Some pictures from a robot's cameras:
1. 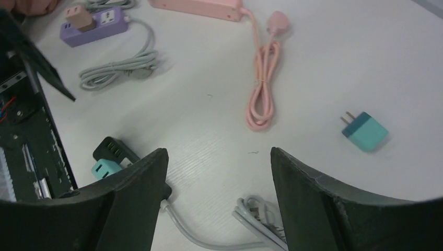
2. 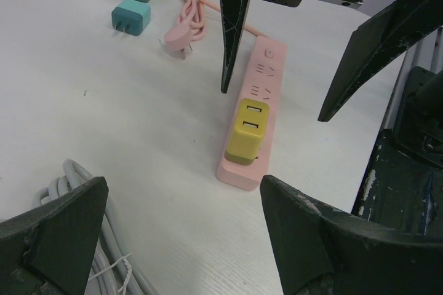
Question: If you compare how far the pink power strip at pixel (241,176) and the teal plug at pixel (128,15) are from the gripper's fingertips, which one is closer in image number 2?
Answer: the pink power strip

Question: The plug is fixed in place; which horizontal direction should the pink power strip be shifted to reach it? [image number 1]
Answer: right

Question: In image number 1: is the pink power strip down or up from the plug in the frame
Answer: up

